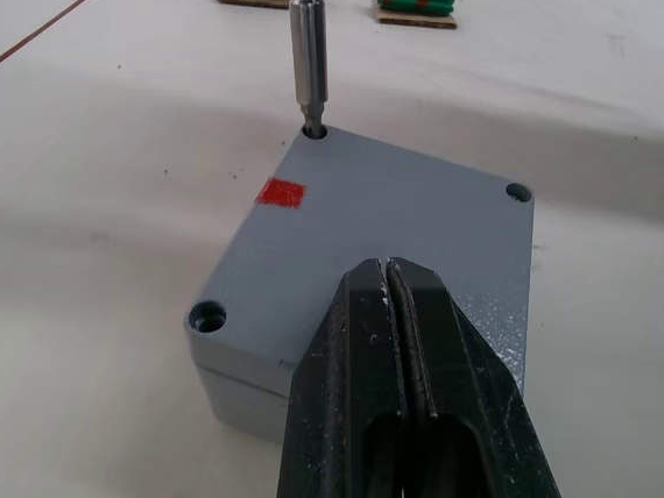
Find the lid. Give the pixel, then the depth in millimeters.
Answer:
(401,229), 115 millimeters

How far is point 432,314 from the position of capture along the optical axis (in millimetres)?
72

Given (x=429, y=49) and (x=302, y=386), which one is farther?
(x=429, y=49)

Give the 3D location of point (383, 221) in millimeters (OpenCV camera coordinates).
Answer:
(13, -7, 116)

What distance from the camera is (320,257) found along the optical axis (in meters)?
0.108

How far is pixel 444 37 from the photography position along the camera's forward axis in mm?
273

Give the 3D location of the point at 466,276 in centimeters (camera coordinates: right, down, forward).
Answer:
(3.1, 0.6, 10.6)

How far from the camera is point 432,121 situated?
0.741ft

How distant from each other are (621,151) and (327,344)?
0.232 m

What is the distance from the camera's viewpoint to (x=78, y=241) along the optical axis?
6.41 inches

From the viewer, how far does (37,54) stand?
0.220m

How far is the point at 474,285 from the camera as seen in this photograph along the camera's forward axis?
10.5 centimetres

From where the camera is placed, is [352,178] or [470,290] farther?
[352,178]

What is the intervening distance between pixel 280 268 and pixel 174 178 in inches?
3.96

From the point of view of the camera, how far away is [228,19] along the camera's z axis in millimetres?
255

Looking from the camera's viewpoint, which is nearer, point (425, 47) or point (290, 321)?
point (290, 321)

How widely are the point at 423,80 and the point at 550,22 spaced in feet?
0.429

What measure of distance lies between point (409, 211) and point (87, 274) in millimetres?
111
